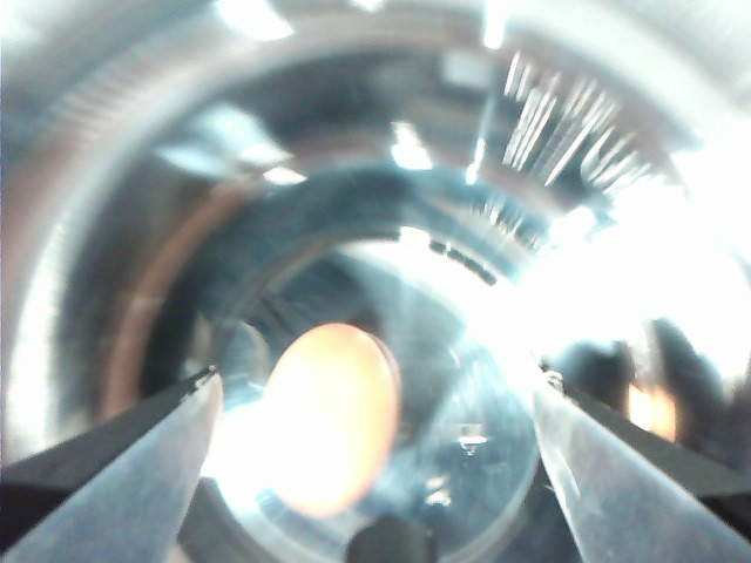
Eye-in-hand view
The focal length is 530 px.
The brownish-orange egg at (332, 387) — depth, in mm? approx. 220 millimetres
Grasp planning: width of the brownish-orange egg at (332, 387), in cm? approx. 5.3 centimetres
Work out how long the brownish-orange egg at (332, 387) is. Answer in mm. approx. 75 millimetres
